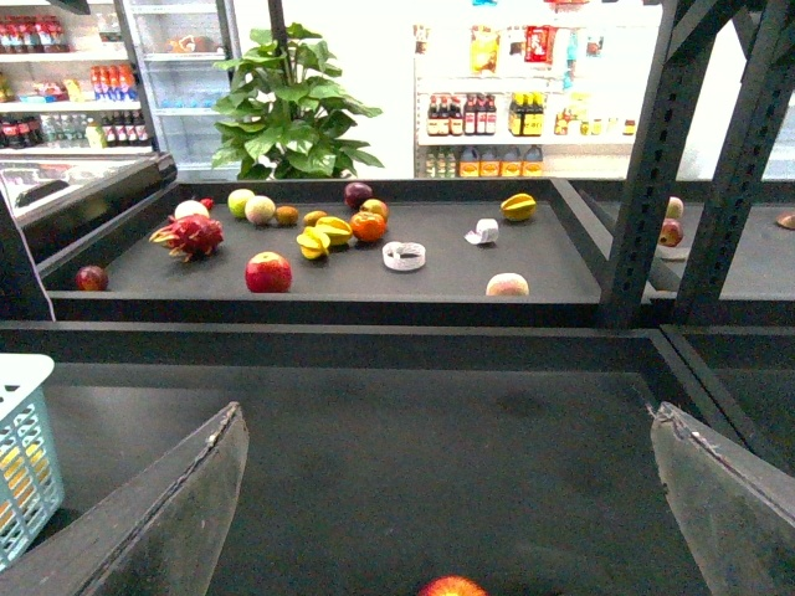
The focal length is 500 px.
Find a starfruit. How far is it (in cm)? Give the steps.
Pixel: (517, 207)
Edge pixels: (501, 207), (536, 207)
Apparent size = 536 - 501 = 35 px
Physical size ≈ 9.2 cm
Distance = focal length × physical size / apparent size = 500 × 9.2 / 35 = 131.4 cm
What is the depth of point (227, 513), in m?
0.089
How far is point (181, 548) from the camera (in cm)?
7.6
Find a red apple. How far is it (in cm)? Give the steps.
Pixel: (268, 273)
Edge pixels: (245, 272), (291, 272)
Apparent size = 291 - 245 = 46 px
Physical size ≈ 9.5 cm
Distance = focal length × physical size / apparent size = 500 × 9.5 / 46 = 103.3 cm
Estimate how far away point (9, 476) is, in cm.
49.4
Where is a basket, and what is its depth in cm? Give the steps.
Pixel: (31, 484)
Edge pixels: (31, 355), (31, 541)
Apparent size = 541 - 355 = 186 px
Physical size ≈ 20.0 cm
Distance = focal length × physical size / apparent size = 500 × 20.0 / 186 = 53.8 cm
